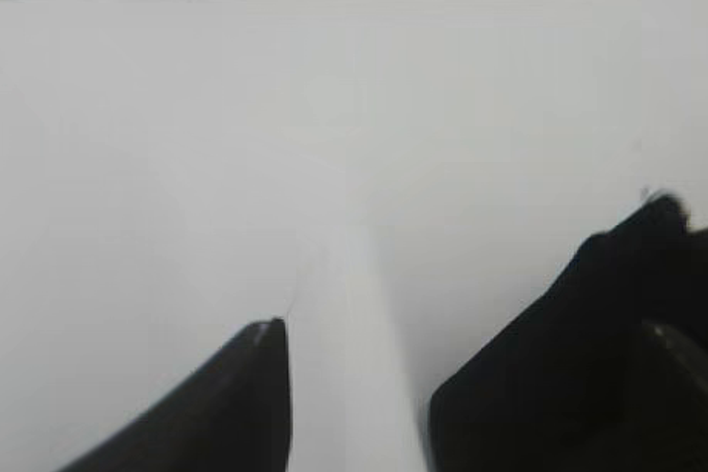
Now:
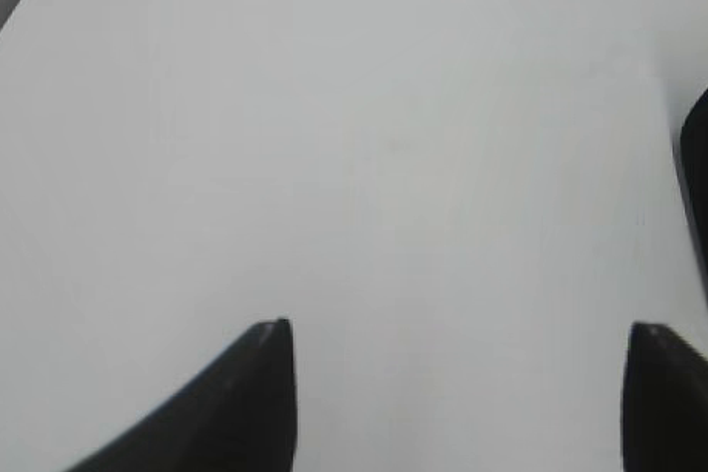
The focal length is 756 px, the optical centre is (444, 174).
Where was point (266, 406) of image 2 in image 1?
on the gripper
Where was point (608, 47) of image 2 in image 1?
[292, 221]
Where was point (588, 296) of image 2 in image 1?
out of view
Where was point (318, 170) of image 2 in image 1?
out of view
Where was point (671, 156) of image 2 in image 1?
[411, 429]
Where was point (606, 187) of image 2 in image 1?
out of view
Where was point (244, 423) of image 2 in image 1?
on the gripper
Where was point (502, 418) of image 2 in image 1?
out of view
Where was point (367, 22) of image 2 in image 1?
out of view
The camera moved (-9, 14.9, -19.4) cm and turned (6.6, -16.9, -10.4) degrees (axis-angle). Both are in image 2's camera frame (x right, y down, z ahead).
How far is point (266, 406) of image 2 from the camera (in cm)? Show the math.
Same point in image 1: it moves with the camera, so can't triangulate
Depth: about 10.2 cm
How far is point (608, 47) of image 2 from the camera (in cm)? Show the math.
Same point in image 1: (292, 221)
Lens distortion: small
Corrected for the turn = (292, 221) rotated by (-6.6, 16.9, 10.4) degrees = (502, 300)
Disparity in y = 300 - 47 = 253 px
Pixels from centre = 300 - 174 = 126 px
Depth = (focal length * move down - pixels from centre * move ahead) / disparity = (756 * 14.9 - 126 * (-19.4)) / 253 = (11264.4 - (-2444.4)) / 253 = 13708.8 / 253 = 54.2 cm
